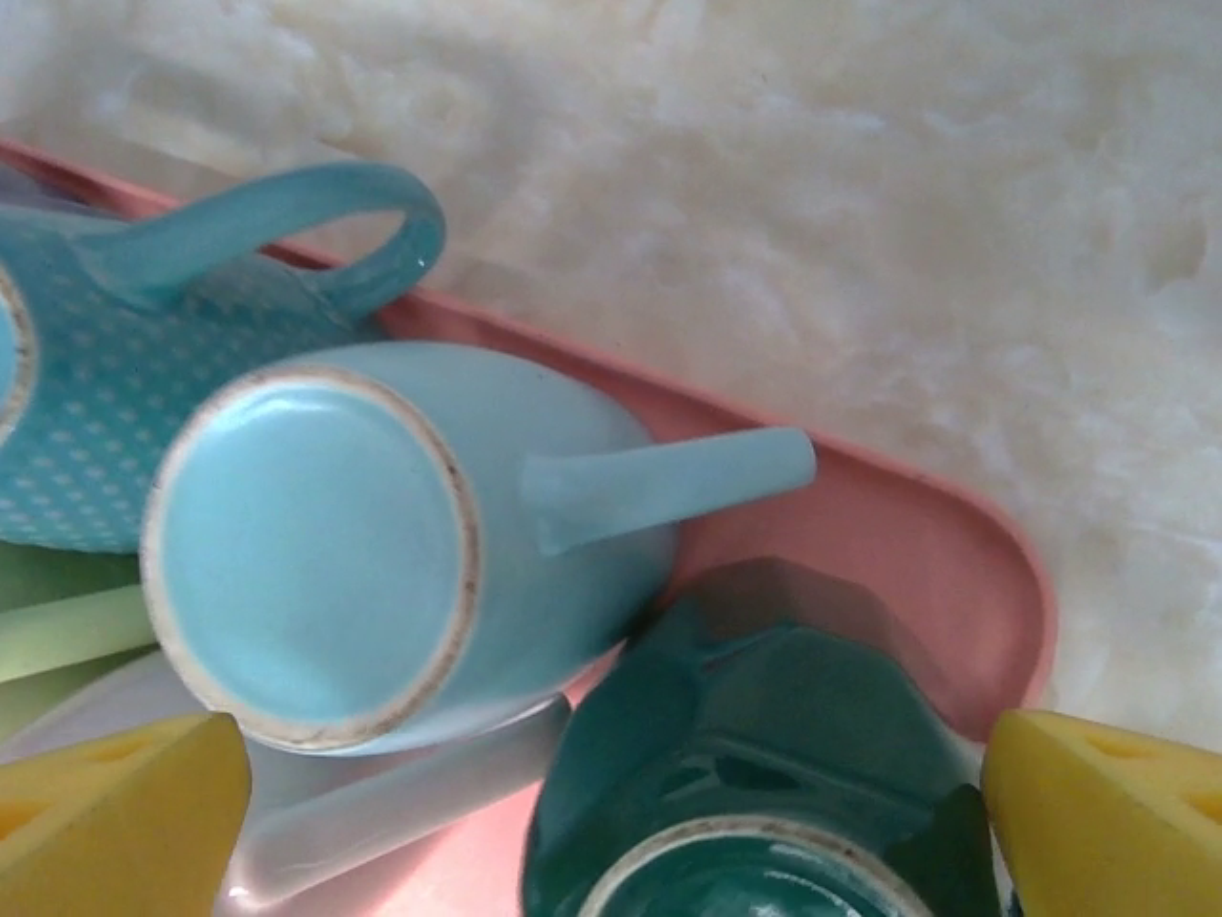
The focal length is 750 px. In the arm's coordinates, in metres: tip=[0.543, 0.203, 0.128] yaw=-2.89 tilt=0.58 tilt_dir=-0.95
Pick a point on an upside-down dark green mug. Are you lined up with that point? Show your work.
Upside-down dark green mug: at (764, 765)
Where the gripper would land: (637, 723)
Error right in the picture ≈ 0.017 m
Error up in the picture ≈ -0.001 m
Picture right, in the arm's axes = (cos(yaw), sin(yaw)) = (cos(-2.89), sin(-2.89)) = (-0.969, -0.249)
Picture up, in the arm's axes = (-sin(yaw), cos(yaw)) = (0.249, -0.969)
Move = error right × picture right + error up × picture up = 0.017 × (-0.969, -0.249) + (-0.001) × (0.249, -0.969) = (-0.017, -0.003) m
New position = tip + move = (0.543, 0.203) + (-0.017, -0.003) = (0.526, 0.200) m
Length of the move = √((-0.017)² + (-0.003)²) = 0.017 m
Lined up (within 0.02 m)? 0.017 < 0.02, so yes
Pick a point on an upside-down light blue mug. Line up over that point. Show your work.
Upside-down light blue mug: at (325, 554)
Where the gripper would land: (637, 723)
Error right in the picture ≈ -0.044 m
Error up in the picture ≈ 0.024 m
Picture right, in the arm's axes = (cos(yaw), sin(yaw)) = (cos(-2.89), sin(-2.89)) = (-0.969, -0.249)
Picture up, in the arm's axes = (-sin(yaw), cos(yaw)) = (0.249, -0.969)
Move = error right × picture right + error up × picture up = -0.044 × (-0.969, -0.249) + 0.024 × (0.249, -0.969) = (0.049, -0.012) m
New position = tip + move = (0.543, 0.203) + (0.049, -0.012) = (0.592, 0.191) m
Length of the move = √(0.049² + (-0.012)²) = 0.050 m
Lined up already (within 0.02 m)? 0.050 ≥ 0.02, so no
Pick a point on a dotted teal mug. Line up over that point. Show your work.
Dotted teal mug: at (115, 365)
Where the gripper would land: (637, 723)
Error right in the picture ≈ -0.094 m
Error up in the picture ≈ 0.056 m
Picture right, in the arm's axes = (cos(yaw), sin(yaw)) = (cos(-2.89), sin(-2.89)) = (-0.969, -0.249)
Picture up, in the arm's axes = (-sin(yaw), cos(yaw)) = (0.249, -0.969)
Move = error right × picture right + error up × picture up = -0.094 × (-0.969, -0.249) + 0.056 × (0.249, -0.969) = (0.105, -0.031) m
New position = tip + move = (0.543, 0.203) + (0.105, -0.031) = (0.648, 0.172) m
Length of the move = √(0.105² + (-0.031)²) = 0.109 m
Lined up already (within 0.02 m)? 0.109 ≥ 0.02, so no
